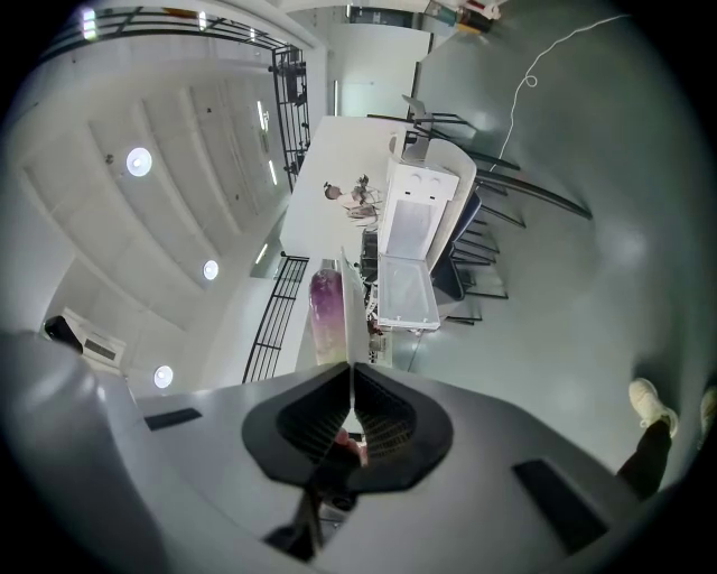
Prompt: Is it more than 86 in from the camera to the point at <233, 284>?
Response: yes

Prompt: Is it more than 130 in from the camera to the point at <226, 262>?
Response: yes

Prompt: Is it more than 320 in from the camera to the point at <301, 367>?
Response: no

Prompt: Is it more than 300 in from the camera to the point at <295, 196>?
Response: no

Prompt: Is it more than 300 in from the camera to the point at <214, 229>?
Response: no

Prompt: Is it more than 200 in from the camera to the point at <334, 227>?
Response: no

